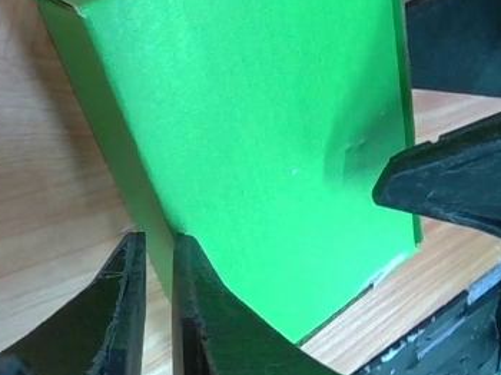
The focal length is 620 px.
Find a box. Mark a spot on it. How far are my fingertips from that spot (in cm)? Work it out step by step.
Where the fingertips would meet: at (155, 246), depth ≈ 14.9 cm
Box: at (224, 23), depth ≈ 13.1 cm
Forward = object depth − fingertip depth = 13.1 − 14.9 = -1.8 cm
Right of the fingertips ≈ 1.5 cm
Down from the fingertips ≈ -4.9 cm
Distance = √(forward² + right² + down²) = √((-1.8)² + 1.5² + (-4.9)²) = 5.4 cm
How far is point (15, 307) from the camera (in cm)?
15.3
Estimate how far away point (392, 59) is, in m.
0.164
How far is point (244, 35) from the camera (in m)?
0.135
